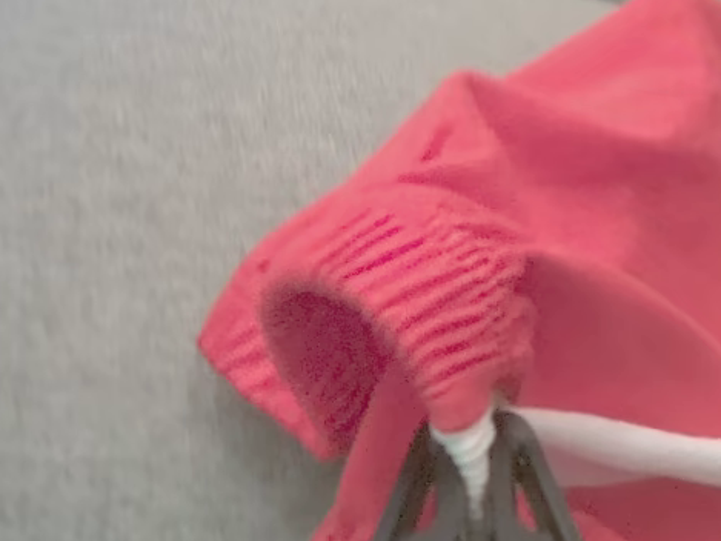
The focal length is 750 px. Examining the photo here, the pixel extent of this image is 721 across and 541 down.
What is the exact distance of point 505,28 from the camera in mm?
340

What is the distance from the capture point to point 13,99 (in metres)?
0.214

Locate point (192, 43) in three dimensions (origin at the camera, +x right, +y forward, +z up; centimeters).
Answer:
(-5.1, 25.7, 7.0)

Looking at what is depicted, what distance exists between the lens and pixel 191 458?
0.492 feet

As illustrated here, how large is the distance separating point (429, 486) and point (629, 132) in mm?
115

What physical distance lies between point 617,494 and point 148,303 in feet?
0.358

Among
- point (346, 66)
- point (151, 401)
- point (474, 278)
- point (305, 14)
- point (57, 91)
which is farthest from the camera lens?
point (305, 14)

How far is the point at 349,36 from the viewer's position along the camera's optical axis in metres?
0.290

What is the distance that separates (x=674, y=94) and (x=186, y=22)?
6.34 inches

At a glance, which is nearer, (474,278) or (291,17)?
(474,278)

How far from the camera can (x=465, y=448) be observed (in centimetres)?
8.8

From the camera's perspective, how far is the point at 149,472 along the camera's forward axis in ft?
0.479

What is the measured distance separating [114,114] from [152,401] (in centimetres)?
9.5

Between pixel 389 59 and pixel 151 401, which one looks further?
pixel 389 59

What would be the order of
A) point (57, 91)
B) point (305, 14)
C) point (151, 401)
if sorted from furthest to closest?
point (305, 14) → point (57, 91) → point (151, 401)

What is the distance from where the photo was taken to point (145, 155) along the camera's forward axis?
0.687 ft

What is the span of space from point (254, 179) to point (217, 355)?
0.072 metres

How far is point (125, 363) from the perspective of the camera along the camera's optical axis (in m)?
0.162

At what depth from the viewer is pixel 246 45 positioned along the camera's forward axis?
0.868 ft

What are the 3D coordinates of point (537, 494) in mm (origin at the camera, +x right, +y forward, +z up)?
(21, 86, -27)

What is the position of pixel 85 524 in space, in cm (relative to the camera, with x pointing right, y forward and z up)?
(-4.9, 13.7, -4.6)

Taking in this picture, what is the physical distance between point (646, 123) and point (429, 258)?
0.105 metres

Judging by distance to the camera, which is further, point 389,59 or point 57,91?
point 389,59
